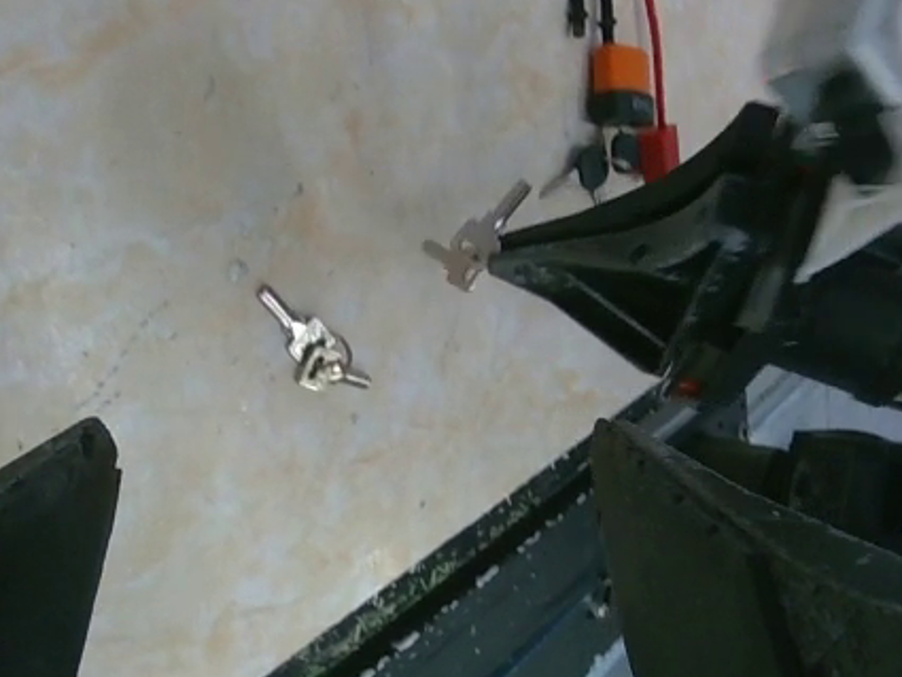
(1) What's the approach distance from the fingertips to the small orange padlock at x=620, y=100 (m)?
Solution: 0.314
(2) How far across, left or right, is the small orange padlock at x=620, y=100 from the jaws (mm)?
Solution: right 145
